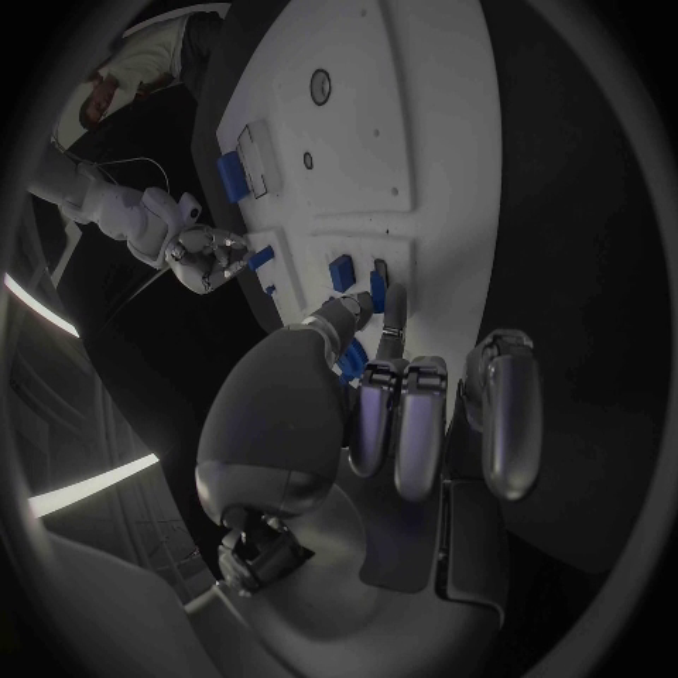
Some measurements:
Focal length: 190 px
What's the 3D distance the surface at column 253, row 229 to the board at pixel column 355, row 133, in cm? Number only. 26.6
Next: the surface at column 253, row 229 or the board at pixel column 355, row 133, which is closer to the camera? board at pixel column 355, row 133
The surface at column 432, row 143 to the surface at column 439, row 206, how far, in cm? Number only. 3.0
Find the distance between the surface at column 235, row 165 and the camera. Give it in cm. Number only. 20.2
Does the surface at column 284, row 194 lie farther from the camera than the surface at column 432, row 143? Yes
